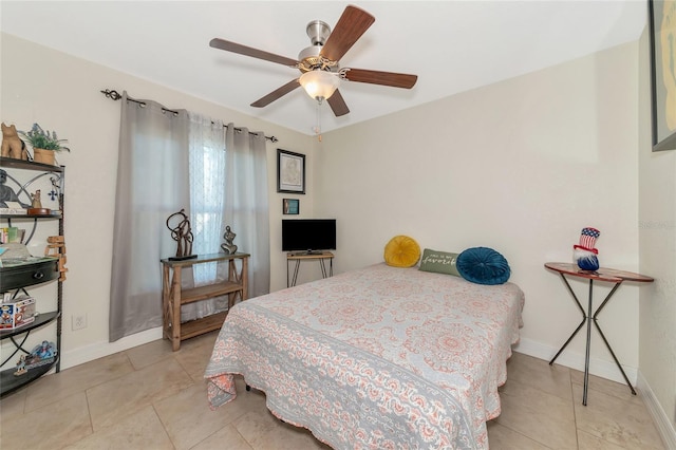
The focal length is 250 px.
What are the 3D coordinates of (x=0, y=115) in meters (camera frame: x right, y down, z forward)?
(-2.37, -0.77, 1.73)

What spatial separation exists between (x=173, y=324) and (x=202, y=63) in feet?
7.58

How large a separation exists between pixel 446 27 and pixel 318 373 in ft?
7.43

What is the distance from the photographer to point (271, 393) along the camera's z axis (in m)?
1.30

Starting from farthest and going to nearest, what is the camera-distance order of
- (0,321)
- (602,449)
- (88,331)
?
(88,331)
(0,321)
(602,449)

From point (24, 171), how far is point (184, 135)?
1128 mm

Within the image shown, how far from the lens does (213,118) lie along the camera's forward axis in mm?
2771

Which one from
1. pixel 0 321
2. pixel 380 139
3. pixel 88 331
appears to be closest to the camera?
pixel 0 321

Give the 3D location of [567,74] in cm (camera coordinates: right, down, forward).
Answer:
(188, -123, 202)

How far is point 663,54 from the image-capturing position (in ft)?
4.33

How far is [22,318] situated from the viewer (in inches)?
65.6

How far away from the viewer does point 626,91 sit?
181 cm

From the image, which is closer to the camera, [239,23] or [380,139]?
[239,23]

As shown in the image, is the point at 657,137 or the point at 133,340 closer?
the point at 657,137

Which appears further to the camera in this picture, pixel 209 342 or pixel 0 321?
pixel 209 342

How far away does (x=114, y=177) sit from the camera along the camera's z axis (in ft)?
7.20

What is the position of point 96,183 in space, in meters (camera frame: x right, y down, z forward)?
(-2.07, -0.36, 2.11)

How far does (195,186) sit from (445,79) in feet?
8.96

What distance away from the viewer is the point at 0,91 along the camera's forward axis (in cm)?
172

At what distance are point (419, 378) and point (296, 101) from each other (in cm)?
284

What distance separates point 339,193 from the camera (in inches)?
142

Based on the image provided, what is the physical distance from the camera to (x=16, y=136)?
1.64m

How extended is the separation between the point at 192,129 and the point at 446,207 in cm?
282
